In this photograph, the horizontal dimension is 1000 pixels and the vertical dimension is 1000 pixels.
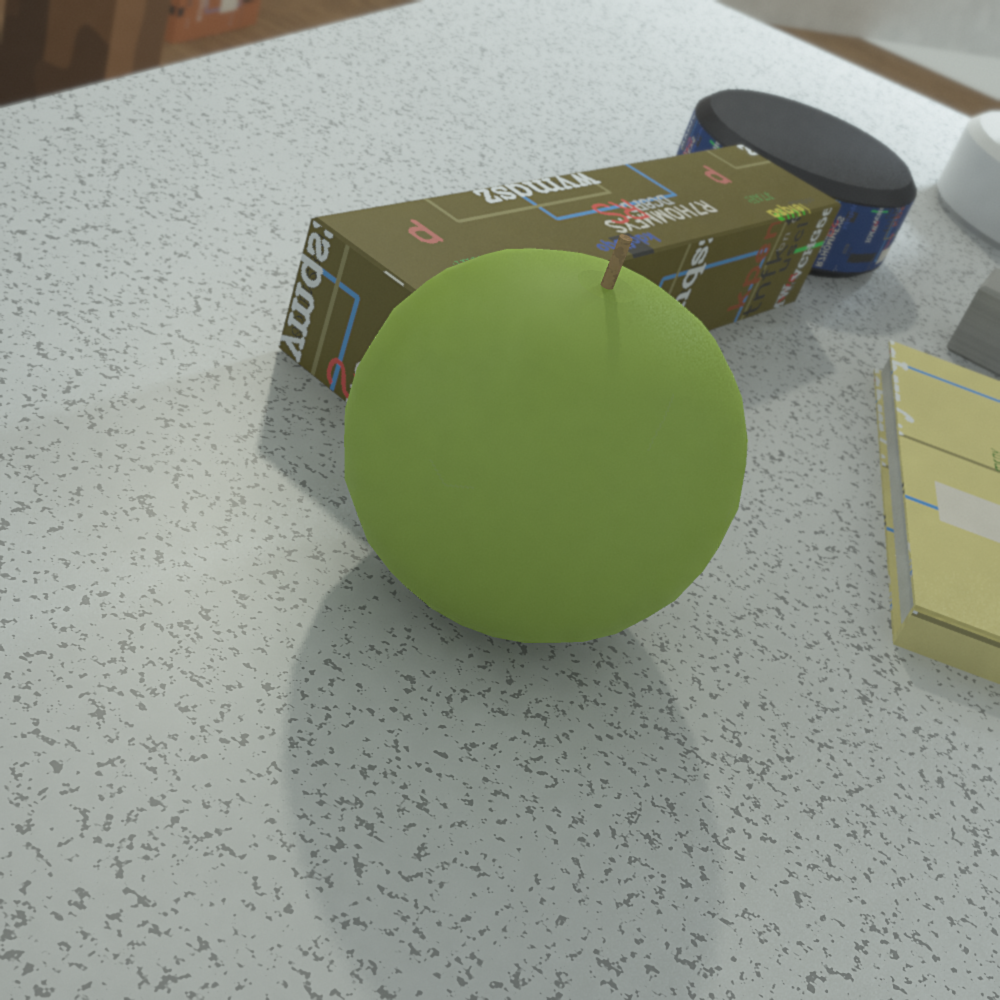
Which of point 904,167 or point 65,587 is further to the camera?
point 904,167

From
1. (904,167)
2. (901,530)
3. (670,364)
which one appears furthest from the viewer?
(904,167)

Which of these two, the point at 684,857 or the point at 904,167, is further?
the point at 904,167

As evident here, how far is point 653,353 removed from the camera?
0.844 feet

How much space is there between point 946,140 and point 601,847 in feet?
1.776

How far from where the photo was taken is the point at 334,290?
1.109 feet

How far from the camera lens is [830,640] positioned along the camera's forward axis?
32.9 cm

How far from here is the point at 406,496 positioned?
25.9 cm

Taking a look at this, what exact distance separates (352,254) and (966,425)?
0.192 metres

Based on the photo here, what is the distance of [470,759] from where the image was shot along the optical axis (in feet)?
0.864

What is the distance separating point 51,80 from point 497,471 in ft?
5.199

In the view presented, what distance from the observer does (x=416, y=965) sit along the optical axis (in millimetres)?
224

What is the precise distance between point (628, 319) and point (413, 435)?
0.145ft

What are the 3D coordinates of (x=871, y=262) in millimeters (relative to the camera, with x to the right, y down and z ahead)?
(131, -84, 509)

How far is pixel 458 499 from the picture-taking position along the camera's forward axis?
25.2cm

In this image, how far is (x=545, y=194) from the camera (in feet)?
1.279

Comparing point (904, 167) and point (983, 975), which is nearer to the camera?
point (983, 975)

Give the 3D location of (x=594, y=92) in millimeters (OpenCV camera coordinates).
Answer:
(39, -168, 594)

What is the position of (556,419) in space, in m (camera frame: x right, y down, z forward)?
(0.010, -0.014, 0.248)

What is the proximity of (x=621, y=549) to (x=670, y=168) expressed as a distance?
8.43 inches

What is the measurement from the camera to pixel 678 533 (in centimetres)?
26.0

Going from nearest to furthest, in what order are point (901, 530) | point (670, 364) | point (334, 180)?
point (670, 364), point (901, 530), point (334, 180)

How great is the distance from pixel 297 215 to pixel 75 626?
0.192 meters
